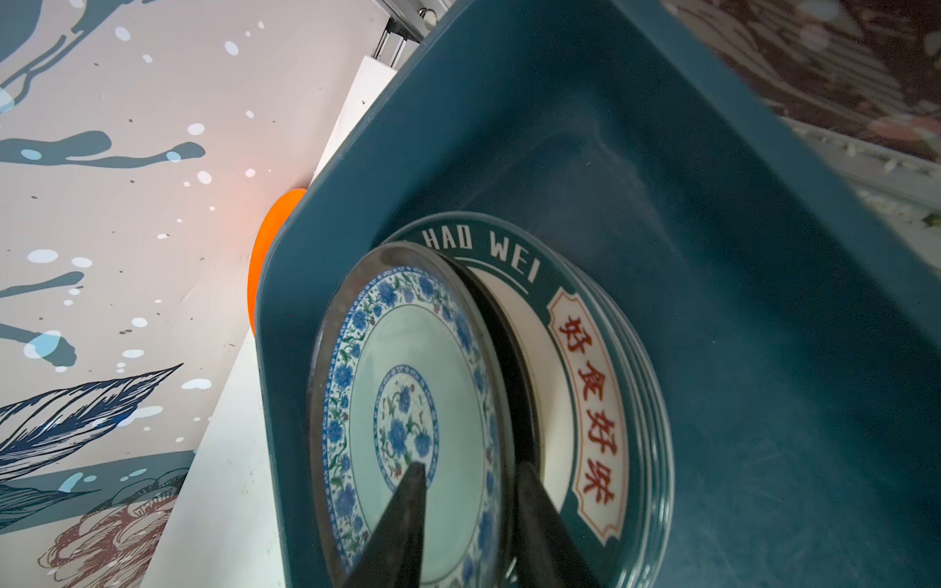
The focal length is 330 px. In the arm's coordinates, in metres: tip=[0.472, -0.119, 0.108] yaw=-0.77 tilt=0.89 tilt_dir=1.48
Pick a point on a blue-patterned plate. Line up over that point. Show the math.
Blue-patterned plate: at (407, 378)
Where the gripper would land: (488, 466)
Gap right in the image ≈ -0.056 m
Gap up in the image ≈ 0.022 m
Image right, in the arm's axes = (cos(yaw), sin(yaw)) = (cos(-0.77), sin(-0.77)) = (0.718, -0.696)
Image up, in the arm's axes = (-sin(yaw), cos(yaw)) = (0.696, 0.718)
Move = gap right × image right + gap up × image up = -0.056 × (0.718, -0.696) + 0.022 × (0.696, 0.718) = (-0.025, 0.055) m
Goal = tip + move = (0.472, -0.119) + (-0.025, 0.055) = (0.447, -0.064) m
Distance to move = √((-0.025)² + 0.055²) = 0.060 m
Lined up already (within 0.02 m)? 0.060 ≥ 0.02, so no
